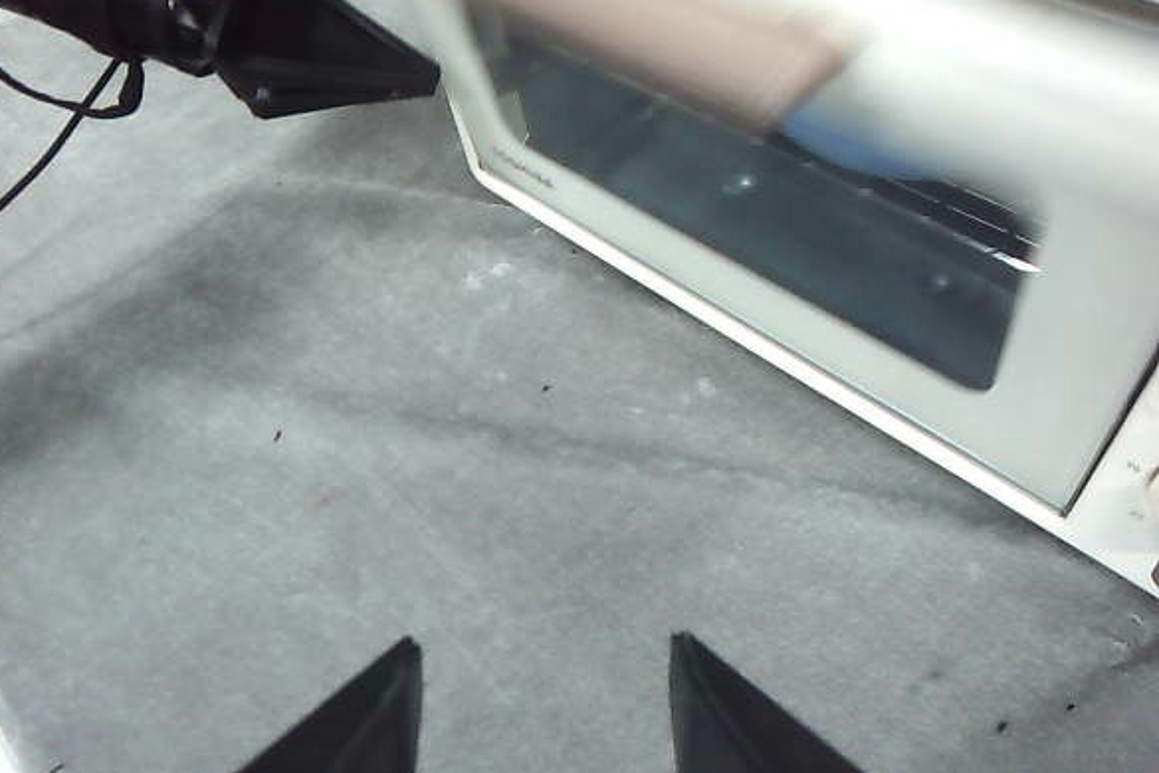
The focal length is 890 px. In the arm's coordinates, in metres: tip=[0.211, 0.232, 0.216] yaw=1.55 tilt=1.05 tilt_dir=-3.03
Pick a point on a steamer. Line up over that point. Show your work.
Steamer: pixel (1080, 335)
Going straight down, the gripper lands: below the picture
Gap right in the picture ≈ 0.125 m
Gap up in the picture ≈ 0.115 m
Picture right, in the arm's axes = (cos(yaw), sin(yaw)) = (cos(1.55), sin(1.55)) = (0.021, 1.000)
Picture up, in the arm's axes = (-sin(yaw), cos(yaw)) = (-1.000, 0.021)
Move = gap right × picture right + gap up × picture up = 0.125 × (0.021, 1.000) + 0.115 × (-1.000, 0.021) = (-0.112, 0.127) m
New position = tip + move = (0.211, 0.232) + (-0.112, 0.127) = (0.099, 0.359) m
Length of the move = √((-0.112)² + 0.127²) = 0.169 m
Lined up before the move (within 0.02 m)? 0.169 ≥ 0.02, so no
